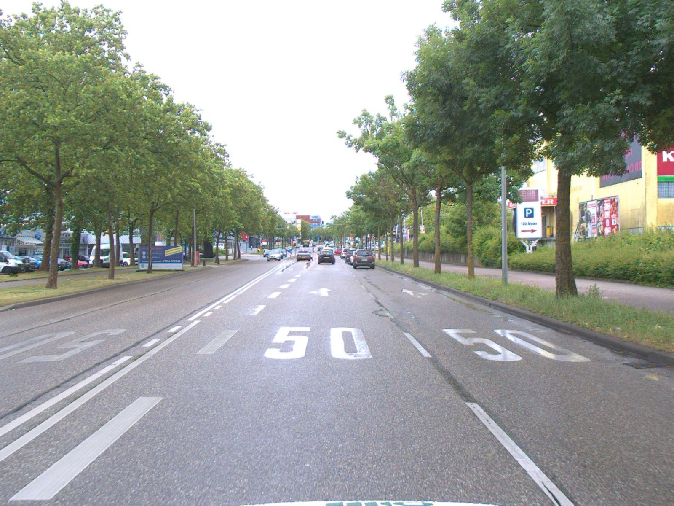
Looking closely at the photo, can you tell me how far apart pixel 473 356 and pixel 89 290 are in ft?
75.6

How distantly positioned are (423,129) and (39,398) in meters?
11.7

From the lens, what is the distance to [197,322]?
14124mm

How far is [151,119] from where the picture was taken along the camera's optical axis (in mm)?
28686

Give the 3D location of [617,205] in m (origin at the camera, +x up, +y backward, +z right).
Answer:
(3.09, -46.66, 19.34)

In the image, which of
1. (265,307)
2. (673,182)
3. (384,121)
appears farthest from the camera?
(673,182)

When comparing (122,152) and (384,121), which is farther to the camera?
(384,121)

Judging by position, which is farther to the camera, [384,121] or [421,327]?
[384,121]

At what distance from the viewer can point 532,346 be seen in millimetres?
11011

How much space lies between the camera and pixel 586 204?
52.4 metres

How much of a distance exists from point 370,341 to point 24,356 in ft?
17.8

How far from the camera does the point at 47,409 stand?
6.62 meters

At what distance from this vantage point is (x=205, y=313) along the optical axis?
16.4m

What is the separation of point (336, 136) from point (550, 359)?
116 feet

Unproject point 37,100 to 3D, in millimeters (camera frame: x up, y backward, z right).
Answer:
(5706, -26939, -11820)

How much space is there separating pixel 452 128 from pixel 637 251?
37.4ft

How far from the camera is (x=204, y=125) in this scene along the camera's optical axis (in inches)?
1162

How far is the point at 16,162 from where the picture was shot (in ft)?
102

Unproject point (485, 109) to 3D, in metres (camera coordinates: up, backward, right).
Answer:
(3.02, -14.94, 3.28)

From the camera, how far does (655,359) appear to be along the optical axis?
10092mm

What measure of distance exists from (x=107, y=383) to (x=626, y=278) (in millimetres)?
23115

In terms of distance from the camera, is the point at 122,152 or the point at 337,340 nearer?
the point at 337,340

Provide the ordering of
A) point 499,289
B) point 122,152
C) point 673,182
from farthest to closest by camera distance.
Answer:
point 673,182 → point 122,152 → point 499,289
